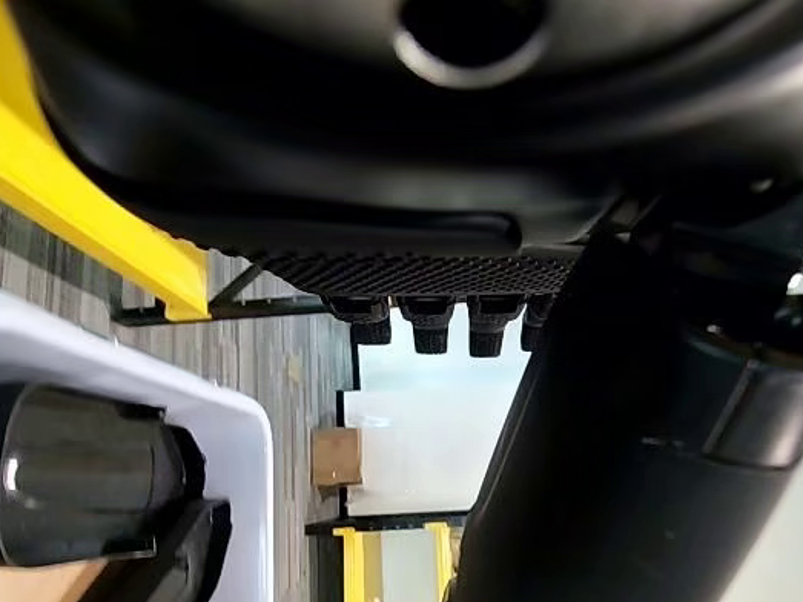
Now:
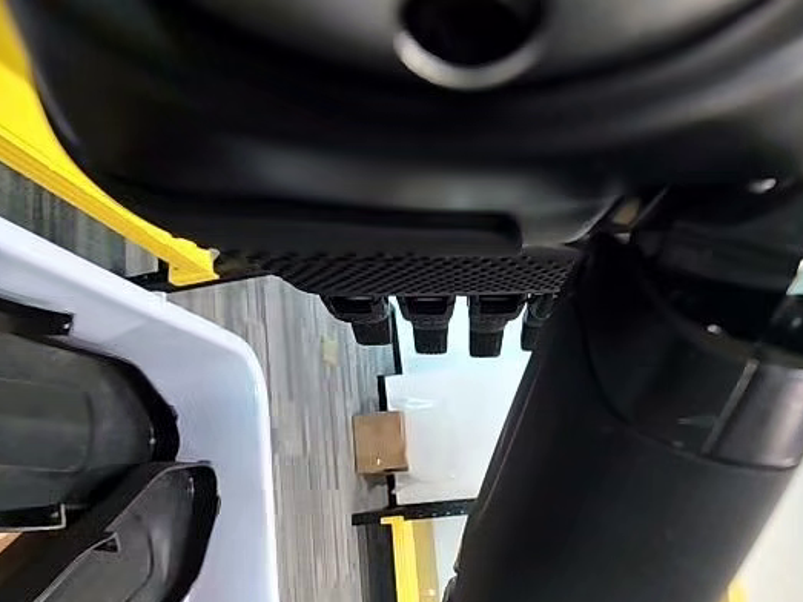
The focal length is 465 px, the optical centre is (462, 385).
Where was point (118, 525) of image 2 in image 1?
[177, 550]
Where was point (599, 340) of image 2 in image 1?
on the gripper
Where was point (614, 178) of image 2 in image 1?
on the gripper
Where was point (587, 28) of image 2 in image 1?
on the gripper
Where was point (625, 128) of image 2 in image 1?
on the gripper
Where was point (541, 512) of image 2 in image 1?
on the gripper
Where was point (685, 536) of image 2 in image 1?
on the gripper
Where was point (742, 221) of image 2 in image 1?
on the gripper
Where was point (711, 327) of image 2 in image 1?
on the gripper
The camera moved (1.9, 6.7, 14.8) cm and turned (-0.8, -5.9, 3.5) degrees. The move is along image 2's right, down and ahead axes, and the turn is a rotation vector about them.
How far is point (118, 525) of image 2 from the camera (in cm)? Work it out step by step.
Same point in image 1: (177, 550)
Lens distortion: small
Without the rotation = (177, 550) rotated by (0.8, 5.9, -3.5) degrees = (250, 549)
Shift in x = 250 - 118 = 132 px
Pixels from centre = 250 - 462 = -212 px
Depth = (focal length * move right - pixels from centre * move ahead) / shift = (465 * 1.9 - (-212) * 14.8) / 132 = (883.5 - (-3137.6)) / 132 = 4021.1 / 132 = 30.5 cm
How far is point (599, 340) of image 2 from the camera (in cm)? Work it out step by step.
Same point in image 1: it moves with the camera, so can't triangulate
Estimated depth: about 5.9 cm
